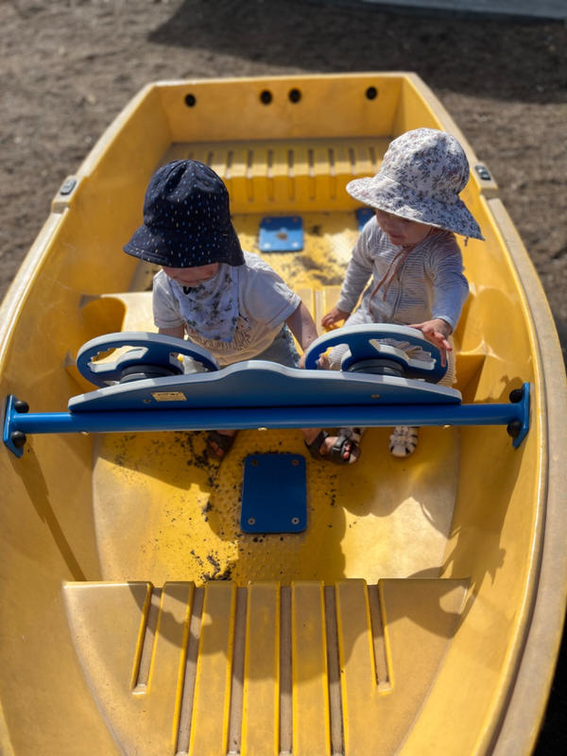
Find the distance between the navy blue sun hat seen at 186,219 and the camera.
131.5 cm.

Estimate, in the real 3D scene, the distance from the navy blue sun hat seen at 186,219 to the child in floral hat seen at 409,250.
50.8 cm.

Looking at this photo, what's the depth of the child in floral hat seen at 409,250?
157.5 cm.

